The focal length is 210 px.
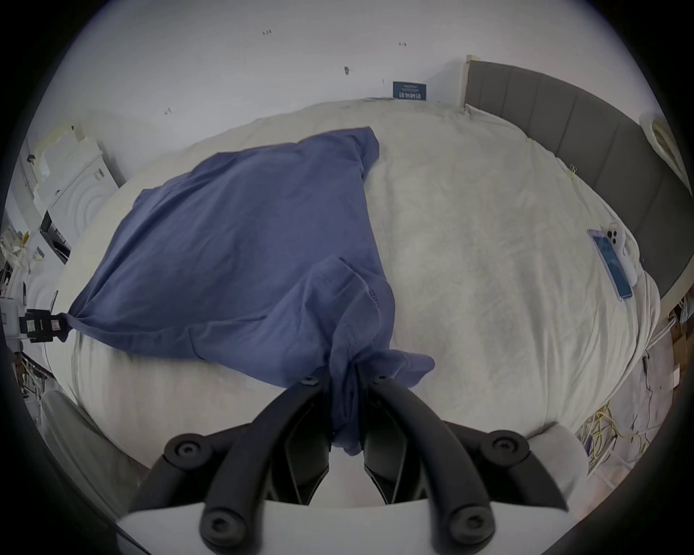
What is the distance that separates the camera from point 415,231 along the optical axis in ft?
0.69

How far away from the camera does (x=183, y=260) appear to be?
20.3cm

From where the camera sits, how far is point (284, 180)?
0.27 metres

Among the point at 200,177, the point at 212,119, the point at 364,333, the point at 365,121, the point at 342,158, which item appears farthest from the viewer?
the point at 212,119

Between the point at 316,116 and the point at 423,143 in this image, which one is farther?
the point at 316,116

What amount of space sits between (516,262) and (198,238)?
388 millimetres

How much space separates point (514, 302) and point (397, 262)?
0.13 metres

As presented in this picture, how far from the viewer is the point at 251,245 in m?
0.21

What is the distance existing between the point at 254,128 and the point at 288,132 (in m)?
0.28

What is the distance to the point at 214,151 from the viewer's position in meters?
0.47

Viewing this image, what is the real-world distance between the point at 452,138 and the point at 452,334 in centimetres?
45.0

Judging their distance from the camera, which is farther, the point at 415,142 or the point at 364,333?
the point at 415,142

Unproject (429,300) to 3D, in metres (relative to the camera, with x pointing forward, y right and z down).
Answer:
(0.168, 0.071, 0.020)

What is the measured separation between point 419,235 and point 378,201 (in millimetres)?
71

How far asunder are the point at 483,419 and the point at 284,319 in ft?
0.59

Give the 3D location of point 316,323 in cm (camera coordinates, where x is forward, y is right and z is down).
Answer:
(13.4, -2.1, 3.0)

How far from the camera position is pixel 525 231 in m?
0.20

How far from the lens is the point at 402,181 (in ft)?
0.86

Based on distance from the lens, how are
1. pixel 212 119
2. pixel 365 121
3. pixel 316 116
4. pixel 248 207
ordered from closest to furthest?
pixel 248 207 → pixel 365 121 → pixel 316 116 → pixel 212 119

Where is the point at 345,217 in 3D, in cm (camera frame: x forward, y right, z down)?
(21.7, -0.2, -6.6)

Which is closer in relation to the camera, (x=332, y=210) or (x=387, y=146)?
(x=332, y=210)

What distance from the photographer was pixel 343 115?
51.4cm

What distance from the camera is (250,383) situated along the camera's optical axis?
0.492 ft
